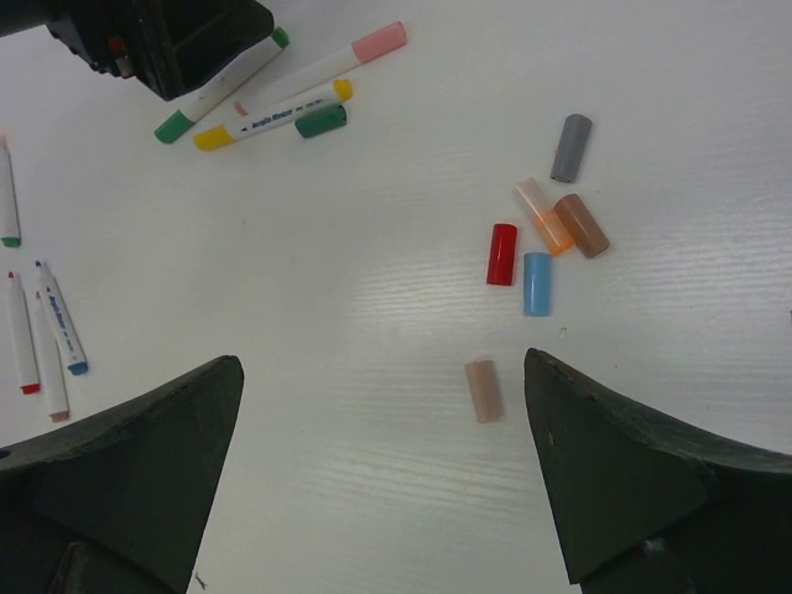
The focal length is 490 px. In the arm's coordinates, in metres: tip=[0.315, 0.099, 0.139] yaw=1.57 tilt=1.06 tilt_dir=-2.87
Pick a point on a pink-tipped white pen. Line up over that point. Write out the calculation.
Pink-tipped white pen: at (386, 40)
Going straight down, the gripper lands at: (483, 361)
Error right in the image ≈ -0.046 m
Error up in the image ≈ 0.182 m
Image right, in the arm's axes = (cos(yaw), sin(yaw)) = (cos(1.57), sin(1.57)) = (0.001, 1.000)
Image up, in the arm's axes = (-sin(yaw), cos(yaw)) = (-1.000, 0.001)
Move = error right × image right + error up × image up = -0.046 × (0.001, 1.000) + 0.182 × (-1.000, 0.001) = (-0.182, -0.046) m
Goal = tip + move = (0.315, 0.099) + (-0.182, -0.046) = (0.133, 0.053) m
Length of the move = √((-0.182)² + (-0.046)²) = 0.188 m
Lined up already (within 0.02 m)? 0.188 ≥ 0.02, so no
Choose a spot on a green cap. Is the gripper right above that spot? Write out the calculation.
Green cap: at (177, 124)
Going straight down, the gripper lands at: (483, 361)
Error right in the image ≈ -0.214 m
Error up in the image ≈ 0.169 m
Image right, in the arm's axes = (cos(yaw), sin(yaw)) = (cos(1.57), sin(1.57)) = (0.001, 1.000)
Image up, in the arm's axes = (-sin(yaw), cos(yaw)) = (-1.000, 0.001)
Move = error right × image right + error up × image up = -0.214 × (0.001, 1.000) + 0.169 × (-1.000, 0.001) = (-0.169, -0.214) m
Goal = tip + move = (0.315, 0.099) + (-0.169, -0.214) = (0.146, -0.115) m
Length of the move = √((-0.169)² + (-0.214)²) = 0.273 m
Lined up (within 0.02 m)? 0.273 ≥ 0.02, so no
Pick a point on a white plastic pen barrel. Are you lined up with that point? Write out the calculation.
White plastic pen barrel: at (15, 296)
Going straight down, the gripper lands at: (483, 361)
Error right in the image ≈ -0.421 m
Error up in the image ≈ 0.059 m
Image right, in the arm's axes = (cos(yaw), sin(yaw)) = (cos(1.57), sin(1.57)) = (0.001, 1.000)
Image up, in the arm's axes = (-sin(yaw), cos(yaw)) = (-1.000, 0.001)
Move = error right × image right + error up × image up = -0.421 × (0.001, 1.000) + 0.059 × (-1.000, 0.001) = (-0.059, -0.421) m
Goal = tip + move = (0.315, 0.099) + (-0.059, -0.421) = (0.256, -0.322) m
Length of the move = √((-0.059)² + (-0.421)²) = 0.425 m
Lined up (within 0.02 m)? 0.425 ≥ 0.02, so no
